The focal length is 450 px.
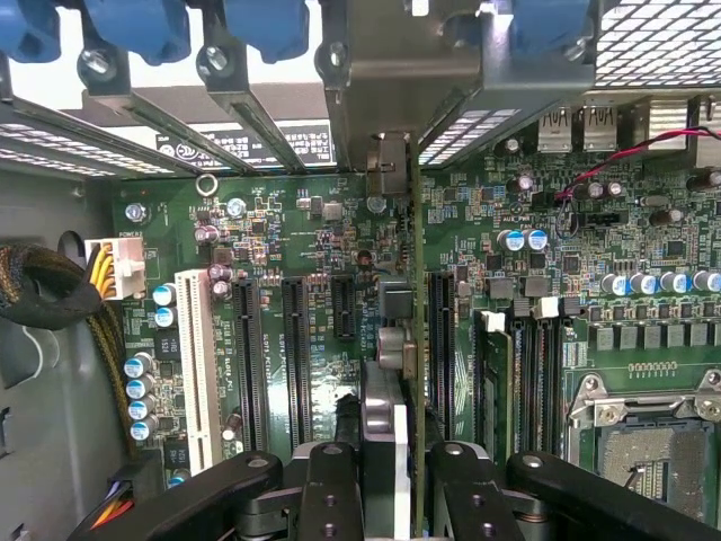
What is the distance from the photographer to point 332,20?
0.073 meters

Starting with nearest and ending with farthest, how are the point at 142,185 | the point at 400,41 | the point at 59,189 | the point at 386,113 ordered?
1. the point at 400,41
2. the point at 386,113
3. the point at 59,189
4. the point at 142,185

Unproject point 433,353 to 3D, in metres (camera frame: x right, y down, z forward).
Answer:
(0.031, 0.033, 0.186)

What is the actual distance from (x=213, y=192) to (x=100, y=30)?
0.393 feet

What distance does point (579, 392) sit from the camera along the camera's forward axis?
0.636 feet

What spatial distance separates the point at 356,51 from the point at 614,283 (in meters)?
0.157

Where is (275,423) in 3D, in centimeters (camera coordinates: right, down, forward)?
(-3.6, 6.4, 19.2)

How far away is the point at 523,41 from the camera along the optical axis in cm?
7.0

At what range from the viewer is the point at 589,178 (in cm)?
18.5

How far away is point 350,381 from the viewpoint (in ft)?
0.629

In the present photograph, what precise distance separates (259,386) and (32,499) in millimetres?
83

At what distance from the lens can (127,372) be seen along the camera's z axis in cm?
18.1

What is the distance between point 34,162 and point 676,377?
0.259 m

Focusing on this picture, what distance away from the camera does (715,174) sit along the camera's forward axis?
0.176 meters

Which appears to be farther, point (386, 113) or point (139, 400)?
point (139, 400)

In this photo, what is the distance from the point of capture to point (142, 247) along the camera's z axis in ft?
0.599

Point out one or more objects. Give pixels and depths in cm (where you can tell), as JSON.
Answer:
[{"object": "motherboard", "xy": [292, 224], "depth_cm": 18.5}, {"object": "gpu", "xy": [412, 338]}, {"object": "processor socket", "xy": [648, 440], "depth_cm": 19.6}]

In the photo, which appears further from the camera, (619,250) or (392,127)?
(619,250)
